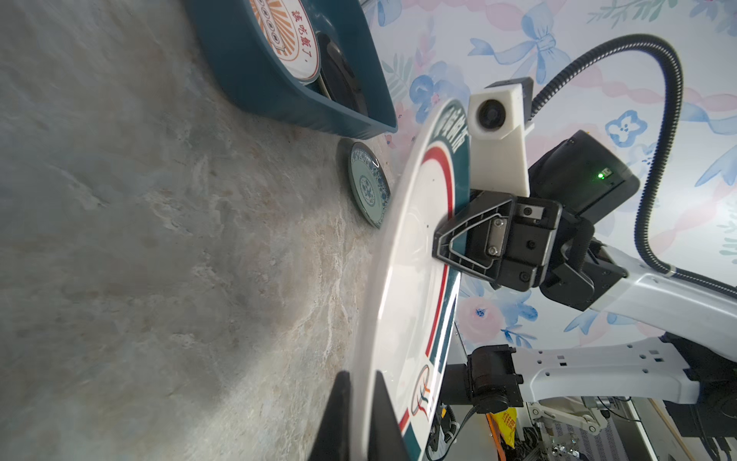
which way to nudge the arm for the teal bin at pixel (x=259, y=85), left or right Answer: The answer is left.
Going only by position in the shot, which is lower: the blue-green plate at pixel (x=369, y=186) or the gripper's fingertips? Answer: The gripper's fingertips are lower in the shot.
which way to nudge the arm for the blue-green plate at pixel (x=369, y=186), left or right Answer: The answer is right.
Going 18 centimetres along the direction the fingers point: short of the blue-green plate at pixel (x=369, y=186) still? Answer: Yes.
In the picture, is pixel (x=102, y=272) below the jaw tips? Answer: No.
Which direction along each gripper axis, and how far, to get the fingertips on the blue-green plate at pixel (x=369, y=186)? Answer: Go 12 millimetres right, 49 millimetres down and 387 millimetres forward.
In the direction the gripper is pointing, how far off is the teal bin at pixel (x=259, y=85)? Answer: Approx. 178 millimetres.
